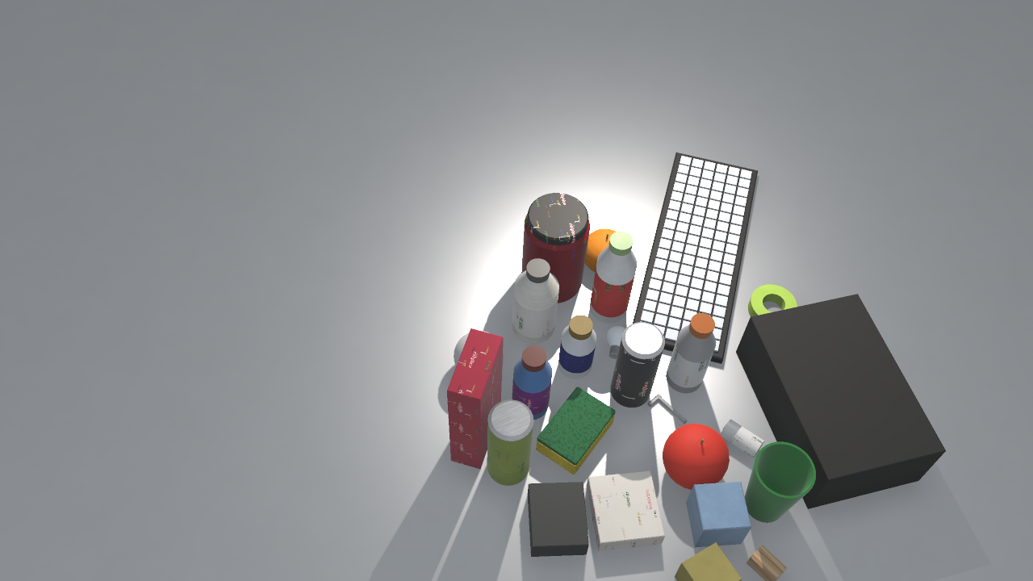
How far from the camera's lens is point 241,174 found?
1486 mm

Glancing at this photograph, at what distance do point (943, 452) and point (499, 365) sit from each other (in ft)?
1.77

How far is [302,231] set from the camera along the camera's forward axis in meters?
1.43

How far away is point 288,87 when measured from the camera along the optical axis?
1.60m

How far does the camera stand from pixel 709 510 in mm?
1136

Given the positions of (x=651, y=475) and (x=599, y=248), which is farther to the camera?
(x=599, y=248)

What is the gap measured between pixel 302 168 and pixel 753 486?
0.82m

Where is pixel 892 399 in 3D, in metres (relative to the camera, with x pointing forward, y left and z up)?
(1.193, -0.465, -0.134)

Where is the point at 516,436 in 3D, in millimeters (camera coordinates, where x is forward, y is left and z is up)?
(1100, 0, -166)

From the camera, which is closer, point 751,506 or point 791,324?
point 751,506

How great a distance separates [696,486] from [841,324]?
298 mm

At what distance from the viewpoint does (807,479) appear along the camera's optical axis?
1.13 metres

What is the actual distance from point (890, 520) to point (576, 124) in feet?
2.50

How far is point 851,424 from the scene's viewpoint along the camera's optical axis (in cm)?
117.1

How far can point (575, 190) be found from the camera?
1.49m

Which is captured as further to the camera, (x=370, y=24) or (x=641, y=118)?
(x=370, y=24)

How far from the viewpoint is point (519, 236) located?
1434 mm
